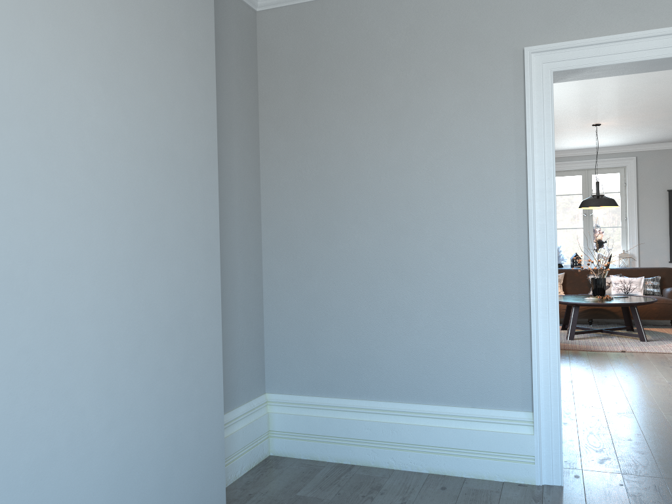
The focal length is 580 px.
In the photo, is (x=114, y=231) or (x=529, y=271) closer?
(x=114, y=231)

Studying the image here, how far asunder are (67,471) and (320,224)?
1953 millimetres

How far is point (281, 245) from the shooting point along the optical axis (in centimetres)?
346

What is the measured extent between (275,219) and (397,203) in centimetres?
75

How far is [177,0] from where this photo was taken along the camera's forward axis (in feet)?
7.55

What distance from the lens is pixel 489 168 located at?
3.03 m

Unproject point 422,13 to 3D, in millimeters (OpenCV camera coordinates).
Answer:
(467, -1271, 3149)

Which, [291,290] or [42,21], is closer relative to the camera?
[42,21]

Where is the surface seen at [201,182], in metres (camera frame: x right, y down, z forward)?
(-0.56, -0.28, 2.43)

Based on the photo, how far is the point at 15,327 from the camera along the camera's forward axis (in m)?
1.58

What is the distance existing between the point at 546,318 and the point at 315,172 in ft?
4.88

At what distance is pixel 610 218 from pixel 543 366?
7.41 m

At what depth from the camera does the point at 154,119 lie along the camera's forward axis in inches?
84.7

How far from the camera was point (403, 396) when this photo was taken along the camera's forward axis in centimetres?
320

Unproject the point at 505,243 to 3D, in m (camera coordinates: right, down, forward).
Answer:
(0.88, -0.03, 3.00)

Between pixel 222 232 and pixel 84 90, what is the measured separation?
1.33 m

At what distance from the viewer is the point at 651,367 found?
18.3ft

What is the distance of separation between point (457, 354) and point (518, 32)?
1694mm

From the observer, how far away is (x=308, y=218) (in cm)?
339

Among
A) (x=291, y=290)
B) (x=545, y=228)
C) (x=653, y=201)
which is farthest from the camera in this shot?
(x=653, y=201)

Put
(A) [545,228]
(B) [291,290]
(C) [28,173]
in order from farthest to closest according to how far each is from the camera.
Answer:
(B) [291,290]
(A) [545,228]
(C) [28,173]

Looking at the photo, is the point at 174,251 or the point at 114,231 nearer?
the point at 114,231

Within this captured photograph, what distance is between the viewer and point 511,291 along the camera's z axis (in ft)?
9.82
